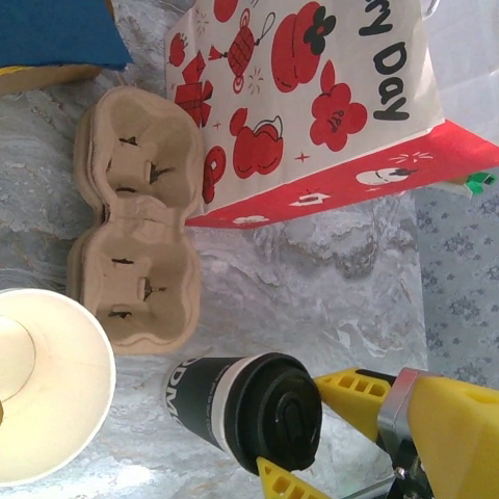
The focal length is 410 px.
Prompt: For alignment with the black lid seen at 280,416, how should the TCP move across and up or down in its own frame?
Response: The in-plane displacement from the gripper axis to the black lid seen at 280,416 amounts to 5.7 cm to the right and 16.0 cm down.

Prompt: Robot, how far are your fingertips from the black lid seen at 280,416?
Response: My estimate: 22.1 cm.

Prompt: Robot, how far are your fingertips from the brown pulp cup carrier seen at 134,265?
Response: My estimate: 27.6 cm.

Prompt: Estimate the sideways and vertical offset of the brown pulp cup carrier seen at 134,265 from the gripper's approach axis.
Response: Move the gripper 5.9 cm to the left and 9.7 cm down.

